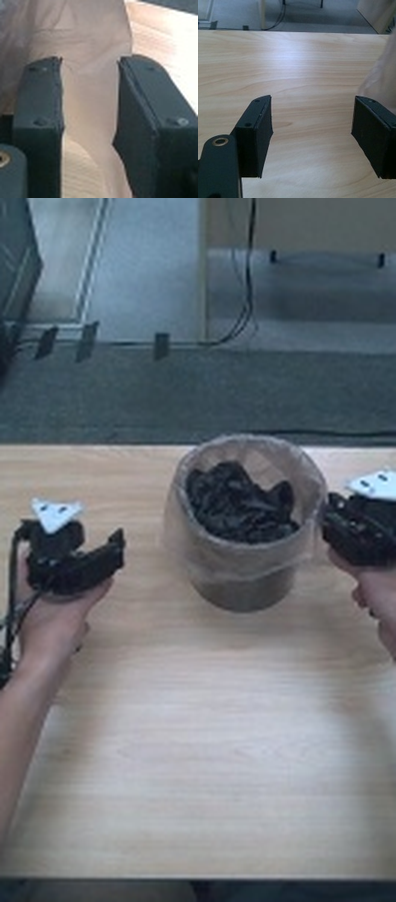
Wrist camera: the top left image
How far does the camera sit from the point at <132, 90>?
About 8.9 cm from the camera.
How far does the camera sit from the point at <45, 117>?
About 8.0 cm from the camera.
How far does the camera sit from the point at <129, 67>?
About 9.9 cm from the camera.
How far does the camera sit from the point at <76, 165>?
About 23.3 cm from the camera.
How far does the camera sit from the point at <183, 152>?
About 7.7 cm from the camera.
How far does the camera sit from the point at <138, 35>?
About 30.8 cm from the camera.
